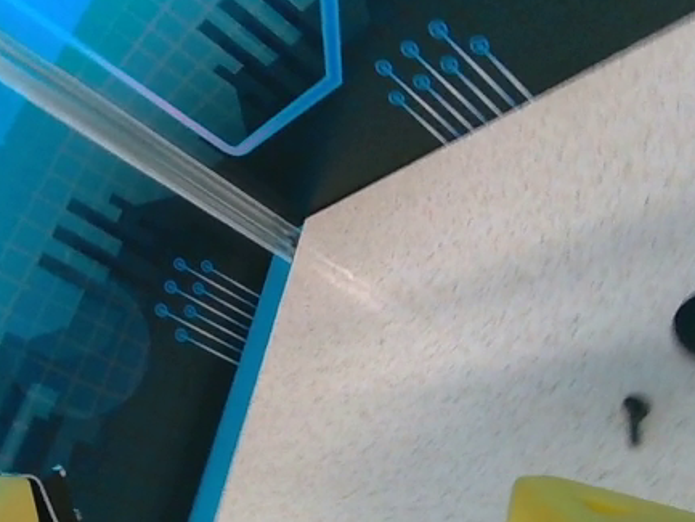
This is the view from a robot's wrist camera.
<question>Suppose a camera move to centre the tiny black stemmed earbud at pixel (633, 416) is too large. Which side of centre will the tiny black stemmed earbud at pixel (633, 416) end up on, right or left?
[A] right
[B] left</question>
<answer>B</answer>
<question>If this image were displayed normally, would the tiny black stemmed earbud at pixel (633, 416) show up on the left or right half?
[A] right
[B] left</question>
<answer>A</answer>
